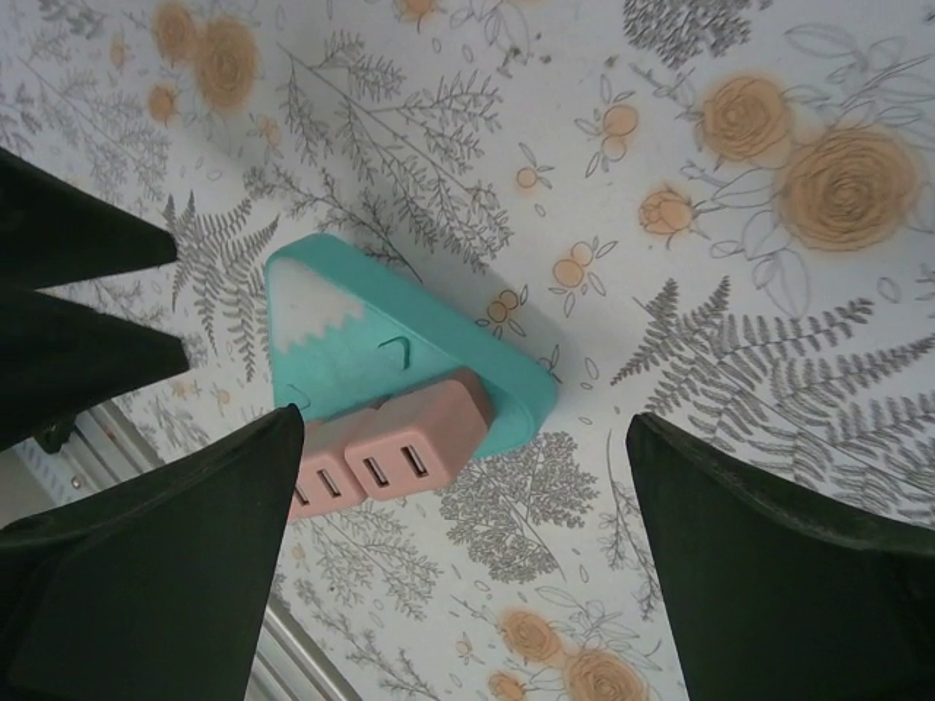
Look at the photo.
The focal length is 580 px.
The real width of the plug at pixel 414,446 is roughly 0.06 metres.
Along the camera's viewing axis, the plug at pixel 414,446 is 0.19 metres out.
